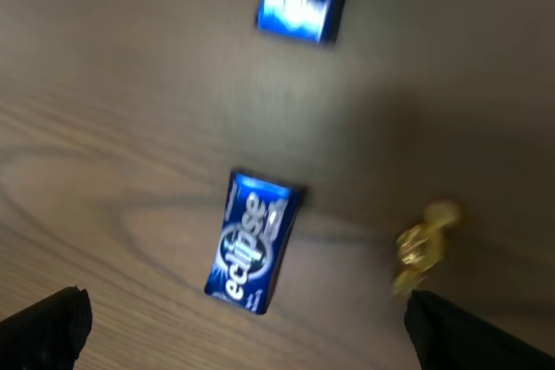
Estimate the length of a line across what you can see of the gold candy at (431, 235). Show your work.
Physical size ≈ 4.5 cm
Opposite edges: (400, 270), (459, 206)
Size in the image = sqrt((459 - 400)^2 + (270 - 206)^2) = 87 px
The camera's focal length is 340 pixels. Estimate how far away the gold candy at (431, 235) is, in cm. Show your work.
Distance from the camera = focal length * physical size / size in the image = 340 * 4.5 / 87 = 17.6 cm
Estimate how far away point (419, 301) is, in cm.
9.3
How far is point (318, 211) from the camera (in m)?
0.199
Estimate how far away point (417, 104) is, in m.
0.175
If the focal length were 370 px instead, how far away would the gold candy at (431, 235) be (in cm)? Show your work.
Distance from the camera = focal length * physical size / size in the image = 370 * 4.5 / 87 = 19.1 cm
